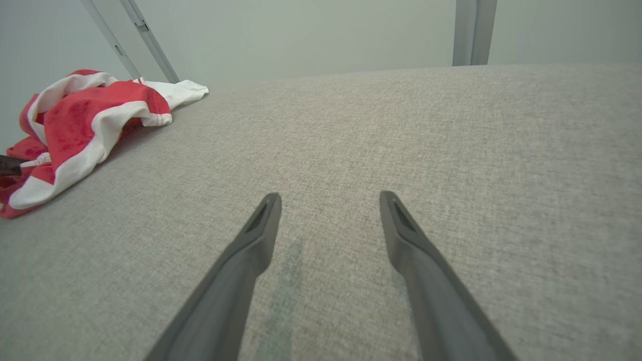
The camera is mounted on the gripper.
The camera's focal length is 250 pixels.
What is the true 3D distance from the surface at [569, 288] to the surface at [306, 29]?
(A) 0.066 metres (B) 0.145 metres (C) 0.319 metres (D) 0.701 metres
=> D
Depth to the surface at [386, 39], please.
(A) 0.333 metres (B) 0.558 metres (C) 0.933 metres (D) 0.199 metres
=> B
Measured from the camera, is the surface at [244, 180] farther than the surface at [569, 288]?
(A) Yes (B) No
=> A
How far is the surface at [403, 64] located from the surface at [244, 180]?
(A) 0.887 metres (B) 0.545 metres
=> B
